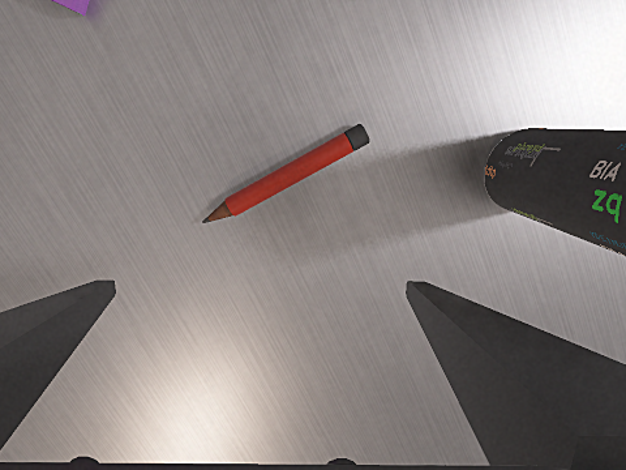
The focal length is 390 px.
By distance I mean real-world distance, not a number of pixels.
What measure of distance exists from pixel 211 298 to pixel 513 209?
0.203m

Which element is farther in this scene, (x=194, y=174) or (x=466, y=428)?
(x=466, y=428)

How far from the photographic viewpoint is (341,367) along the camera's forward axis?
0.979 feet

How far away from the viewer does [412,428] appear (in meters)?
0.318

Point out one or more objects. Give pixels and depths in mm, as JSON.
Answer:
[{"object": "can", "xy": [609, 189], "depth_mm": 164}, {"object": "marker", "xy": [291, 172], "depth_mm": 242}]

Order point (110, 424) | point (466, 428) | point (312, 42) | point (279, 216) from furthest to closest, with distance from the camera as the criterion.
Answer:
1. point (466, 428)
2. point (110, 424)
3. point (279, 216)
4. point (312, 42)

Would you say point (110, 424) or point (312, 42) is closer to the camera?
point (312, 42)

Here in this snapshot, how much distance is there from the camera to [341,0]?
230mm

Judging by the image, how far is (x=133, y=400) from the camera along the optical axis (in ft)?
0.967

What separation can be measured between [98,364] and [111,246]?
96 millimetres

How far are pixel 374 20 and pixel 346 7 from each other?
1.9cm

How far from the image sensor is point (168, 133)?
0.243 metres

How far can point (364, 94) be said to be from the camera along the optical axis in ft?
0.807

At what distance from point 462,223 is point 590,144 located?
97 mm

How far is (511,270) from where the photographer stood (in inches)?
11.25

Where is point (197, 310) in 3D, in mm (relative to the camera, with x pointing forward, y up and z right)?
(278, -54, -84)

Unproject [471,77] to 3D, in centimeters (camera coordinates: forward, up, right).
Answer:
(24.8, 9.6, 9.6)

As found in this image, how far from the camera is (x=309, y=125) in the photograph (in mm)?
248
